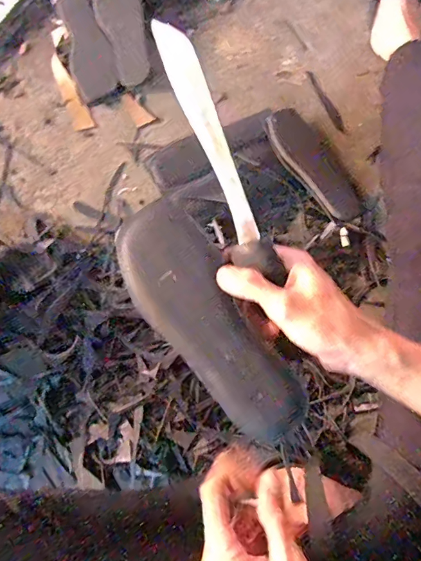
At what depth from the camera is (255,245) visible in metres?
0.36

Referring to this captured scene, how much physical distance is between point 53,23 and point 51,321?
0.61 meters

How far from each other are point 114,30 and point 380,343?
80.0 cm

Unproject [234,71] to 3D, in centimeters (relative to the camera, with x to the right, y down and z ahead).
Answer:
(4.9, -41.5, 83.8)

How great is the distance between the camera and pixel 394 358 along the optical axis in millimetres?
327

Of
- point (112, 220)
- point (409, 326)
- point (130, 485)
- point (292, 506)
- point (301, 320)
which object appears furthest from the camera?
point (112, 220)

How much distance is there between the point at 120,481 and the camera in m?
0.59

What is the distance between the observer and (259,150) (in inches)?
28.34

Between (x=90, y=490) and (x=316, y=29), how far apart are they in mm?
879

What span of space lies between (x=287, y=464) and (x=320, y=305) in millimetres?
261

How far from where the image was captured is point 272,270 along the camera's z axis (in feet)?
1.18

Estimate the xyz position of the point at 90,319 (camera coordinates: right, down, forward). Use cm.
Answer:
(-19.2, 6.2, 68.3)

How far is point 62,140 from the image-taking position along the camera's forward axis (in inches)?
31.46

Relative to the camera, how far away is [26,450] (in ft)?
2.00

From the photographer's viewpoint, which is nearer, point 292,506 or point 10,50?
point 292,506

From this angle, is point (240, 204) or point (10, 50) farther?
point (10, 50)

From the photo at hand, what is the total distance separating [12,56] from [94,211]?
1.271 feet

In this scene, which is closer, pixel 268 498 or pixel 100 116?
pixel 268 498

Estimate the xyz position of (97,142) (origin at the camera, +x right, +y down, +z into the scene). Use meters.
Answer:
(-0.211, -0.258, 0.793)

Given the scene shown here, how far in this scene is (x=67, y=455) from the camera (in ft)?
2.01

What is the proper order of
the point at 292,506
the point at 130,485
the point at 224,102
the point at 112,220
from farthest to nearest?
the point at 224,102 → the point at 112,220 → the point at 130,485 → the point at 292,506

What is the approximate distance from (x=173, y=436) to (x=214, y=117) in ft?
1.48

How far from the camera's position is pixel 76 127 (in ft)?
2.63
